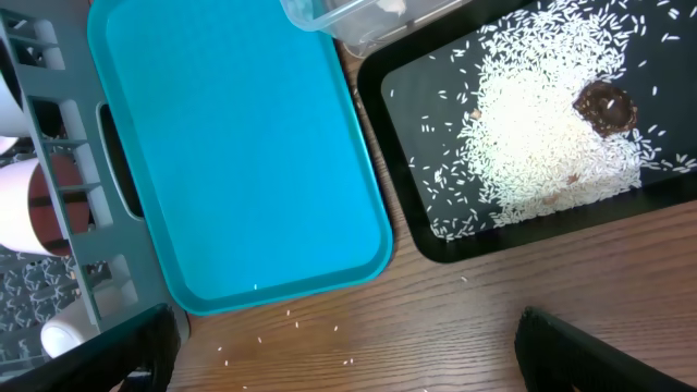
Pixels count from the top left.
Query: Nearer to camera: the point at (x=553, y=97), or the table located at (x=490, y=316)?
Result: the point at (x=553, y=97)
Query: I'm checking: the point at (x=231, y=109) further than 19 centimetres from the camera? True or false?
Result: true
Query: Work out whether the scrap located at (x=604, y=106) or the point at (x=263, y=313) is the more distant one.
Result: the point at (x=263, y=313)
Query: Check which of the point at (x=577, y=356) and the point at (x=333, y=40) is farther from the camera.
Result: the point at (x=333, y=40)
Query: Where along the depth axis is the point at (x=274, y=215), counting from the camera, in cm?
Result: 39.1 centimetres
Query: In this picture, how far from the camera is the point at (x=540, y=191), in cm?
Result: 29.2 centimetres
